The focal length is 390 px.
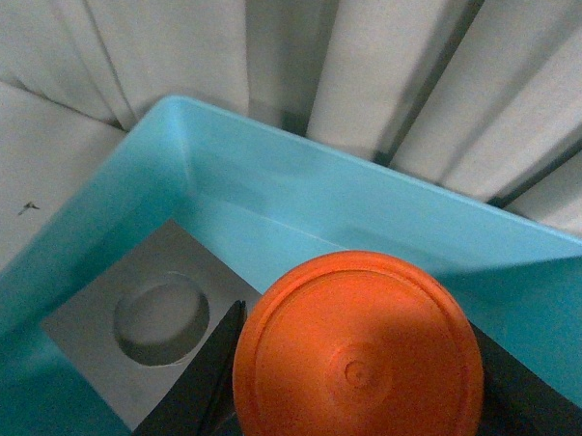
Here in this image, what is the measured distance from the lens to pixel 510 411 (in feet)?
0.199

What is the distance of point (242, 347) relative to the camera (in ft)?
0.236

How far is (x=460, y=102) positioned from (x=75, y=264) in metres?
0.249

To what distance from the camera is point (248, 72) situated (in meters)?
0.272

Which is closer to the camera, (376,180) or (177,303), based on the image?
(177,303)

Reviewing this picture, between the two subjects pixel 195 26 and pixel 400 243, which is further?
pixel 400 243

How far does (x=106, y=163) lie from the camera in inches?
9.41

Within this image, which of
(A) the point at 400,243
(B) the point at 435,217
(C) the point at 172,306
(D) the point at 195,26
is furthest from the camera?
(A) the point at 400,243

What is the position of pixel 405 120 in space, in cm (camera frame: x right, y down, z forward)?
(7.3, -6.2, 24.3)

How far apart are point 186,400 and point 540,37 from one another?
0.191 m

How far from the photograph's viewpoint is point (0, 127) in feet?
1.227

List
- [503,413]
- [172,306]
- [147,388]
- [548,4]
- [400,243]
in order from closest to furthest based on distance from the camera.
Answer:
[503,413]
[548,4]
[147,388]
[172,306]
[400,243]

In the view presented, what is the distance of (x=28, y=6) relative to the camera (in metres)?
0.288

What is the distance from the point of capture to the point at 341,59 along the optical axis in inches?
8.12

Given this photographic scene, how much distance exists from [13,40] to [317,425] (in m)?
0.405

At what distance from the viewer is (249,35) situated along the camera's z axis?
25.0 centimetres

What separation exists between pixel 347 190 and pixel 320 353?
0.215m

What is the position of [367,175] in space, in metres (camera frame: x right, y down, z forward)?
(0.052, -0.029, 0.261)

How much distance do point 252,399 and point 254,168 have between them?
24.3 cm

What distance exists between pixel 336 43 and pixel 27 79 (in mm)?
342

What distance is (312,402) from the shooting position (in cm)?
7.0

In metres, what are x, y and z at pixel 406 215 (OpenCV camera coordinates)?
(0.083, -0.002, 0.276)

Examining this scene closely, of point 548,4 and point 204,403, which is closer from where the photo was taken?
point 204,403
